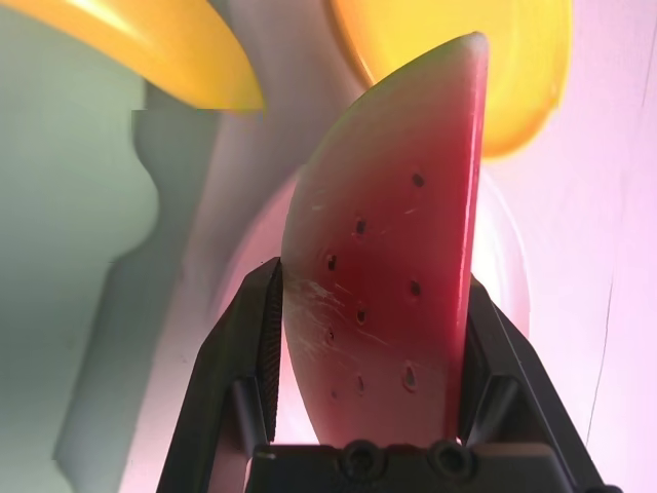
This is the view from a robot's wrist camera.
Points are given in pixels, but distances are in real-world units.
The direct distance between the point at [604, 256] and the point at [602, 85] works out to 143 millimetres.
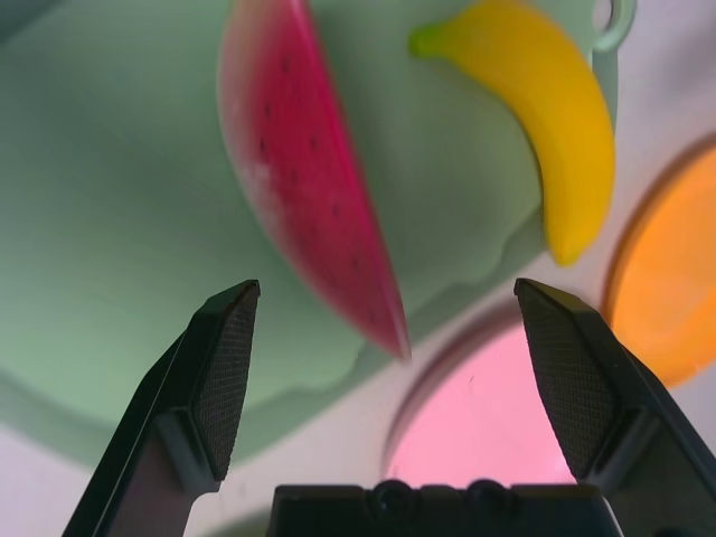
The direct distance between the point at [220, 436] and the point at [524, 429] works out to 240 millimetres.
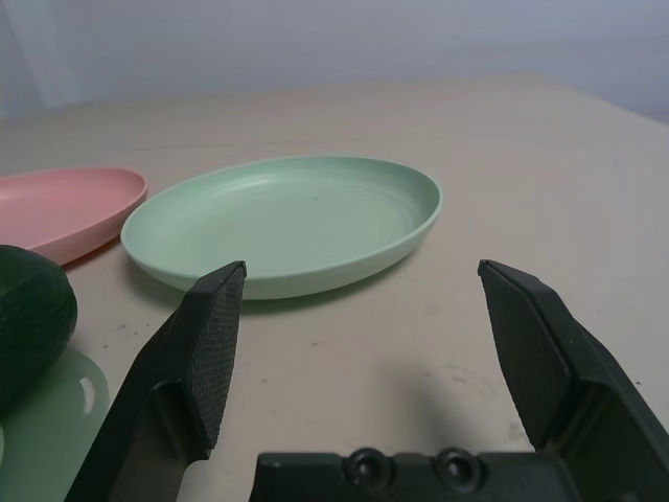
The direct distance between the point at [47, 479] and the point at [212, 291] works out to 92 millimetres.
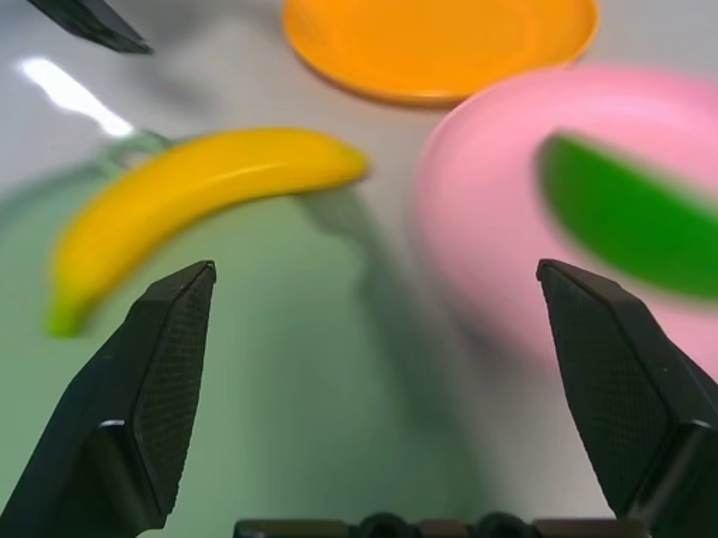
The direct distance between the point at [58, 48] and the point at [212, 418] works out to 314 millimetres.
